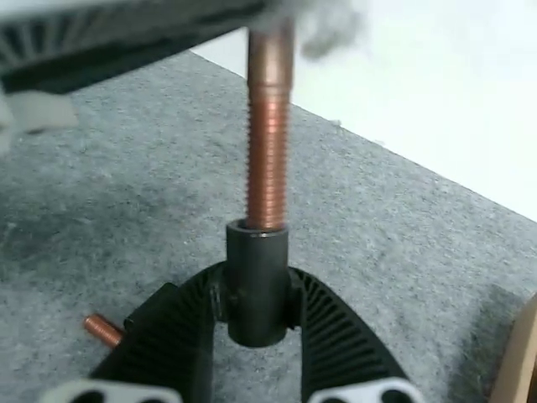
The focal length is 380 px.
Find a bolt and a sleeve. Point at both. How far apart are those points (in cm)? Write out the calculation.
Bolt: pixel (268, 143), depth ≈ 11.1 cm
Sleeve: pixel (256, 290), depth ≈ 11.2 cm
Offset across the image ≈ 4.3 cm
Depth offset = 11.2 - 11.1 = 0.1 cm
Straight-line distance = √(offset across the image² + depth offset²) = √(4.3² + 0.1²) = 4.3 cm
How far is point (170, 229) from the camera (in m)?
0.28
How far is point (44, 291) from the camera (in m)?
0.23
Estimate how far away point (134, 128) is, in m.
0.39
